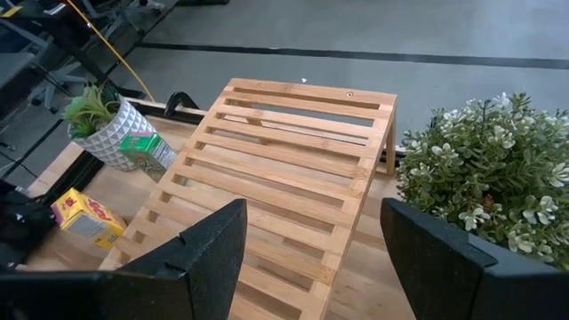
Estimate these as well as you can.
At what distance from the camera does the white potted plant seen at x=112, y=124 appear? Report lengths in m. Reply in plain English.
The camera is 0.57m from the white potted plant seen at x=112, y=124.
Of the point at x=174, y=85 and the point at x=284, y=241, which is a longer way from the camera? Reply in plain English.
The more distant is the point at x=174, y=85.
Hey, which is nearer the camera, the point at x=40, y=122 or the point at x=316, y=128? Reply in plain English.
The point at x=316, y=128, I think.
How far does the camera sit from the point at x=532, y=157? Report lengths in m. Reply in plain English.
I'd estimate 0.22m.
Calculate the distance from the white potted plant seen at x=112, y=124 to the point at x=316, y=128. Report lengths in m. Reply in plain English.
Close to 0.45m.
